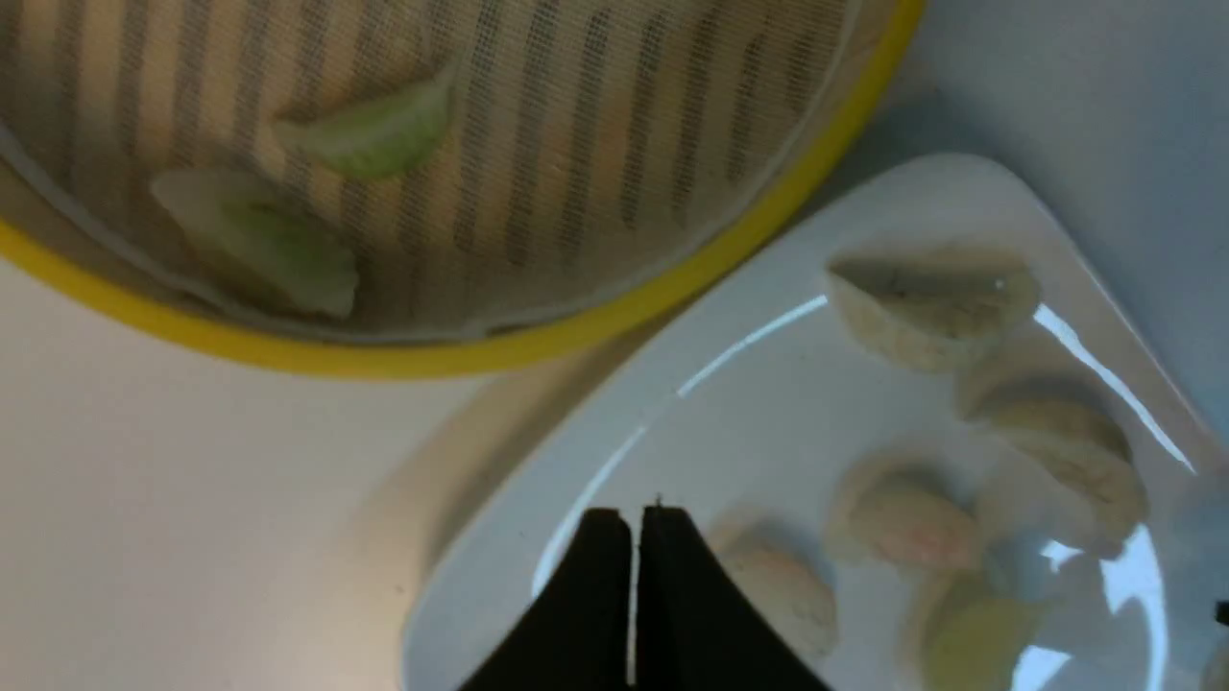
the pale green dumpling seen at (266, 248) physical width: 2.6 cm
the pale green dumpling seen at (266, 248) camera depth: 21.0 cm
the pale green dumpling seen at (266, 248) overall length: 5.5 cm
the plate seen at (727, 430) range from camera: 25.8 cm
